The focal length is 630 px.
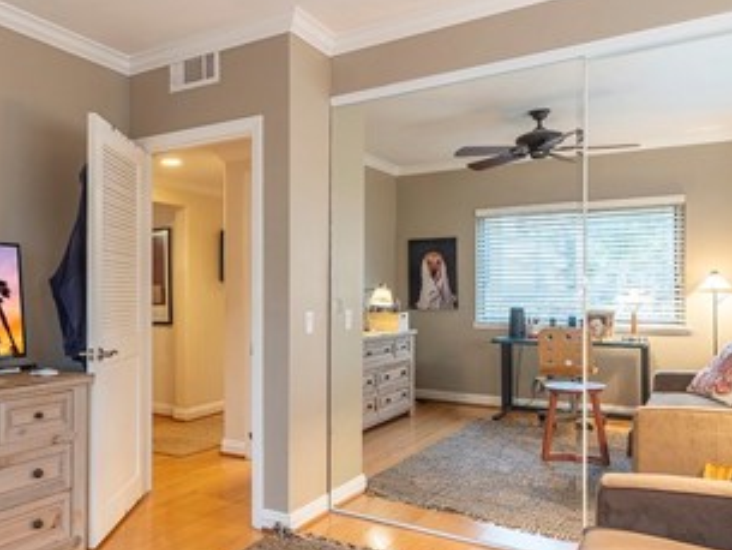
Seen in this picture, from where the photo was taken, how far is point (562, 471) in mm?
3707

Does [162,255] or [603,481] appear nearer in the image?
[603,481]

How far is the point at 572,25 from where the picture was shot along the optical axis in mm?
3156

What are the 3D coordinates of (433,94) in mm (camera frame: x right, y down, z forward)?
(307, -937, 3498)

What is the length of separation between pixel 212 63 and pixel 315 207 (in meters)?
0.98

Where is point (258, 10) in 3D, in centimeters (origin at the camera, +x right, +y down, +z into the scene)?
(-57, -133, 320)

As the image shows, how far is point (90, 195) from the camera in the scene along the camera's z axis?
2.78 m

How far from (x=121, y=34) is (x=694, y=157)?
2.88 metres

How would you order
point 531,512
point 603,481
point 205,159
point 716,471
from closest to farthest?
point 603,481 < point 716,471 < point 531,512 < point 205,159

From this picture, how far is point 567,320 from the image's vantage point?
3376 mm

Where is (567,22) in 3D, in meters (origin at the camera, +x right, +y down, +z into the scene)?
(0.86, -1.13, 3.16)

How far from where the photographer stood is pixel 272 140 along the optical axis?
3.32m

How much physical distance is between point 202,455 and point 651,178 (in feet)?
10.9

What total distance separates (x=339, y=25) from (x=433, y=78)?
0.58 metres

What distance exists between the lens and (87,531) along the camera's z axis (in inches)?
104

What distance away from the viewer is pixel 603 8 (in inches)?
122

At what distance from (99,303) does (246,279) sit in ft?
6.67

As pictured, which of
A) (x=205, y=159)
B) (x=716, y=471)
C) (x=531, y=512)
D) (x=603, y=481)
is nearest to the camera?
(x=603, y=481)

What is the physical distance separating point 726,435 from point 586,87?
64.7 inches

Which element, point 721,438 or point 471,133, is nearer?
point 721,438

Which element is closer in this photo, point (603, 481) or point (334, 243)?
point (603, 481)

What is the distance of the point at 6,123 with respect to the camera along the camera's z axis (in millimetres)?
2911

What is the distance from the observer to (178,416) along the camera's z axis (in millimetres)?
5687
